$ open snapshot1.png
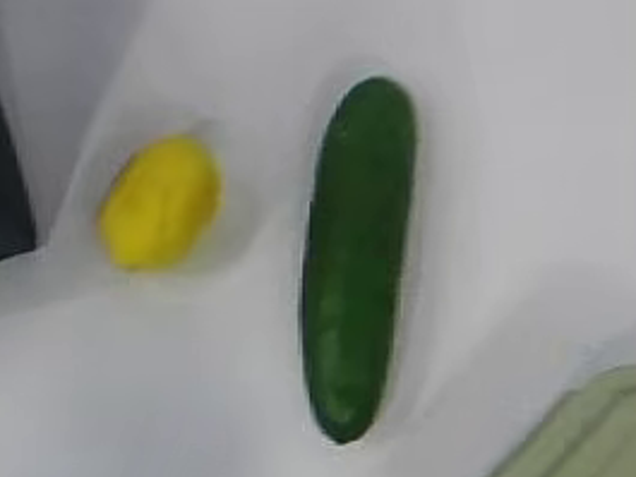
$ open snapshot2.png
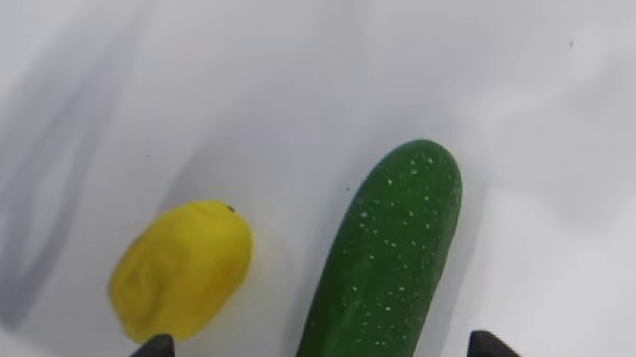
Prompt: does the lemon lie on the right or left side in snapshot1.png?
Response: Left.

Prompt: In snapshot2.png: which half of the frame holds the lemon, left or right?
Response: Left.

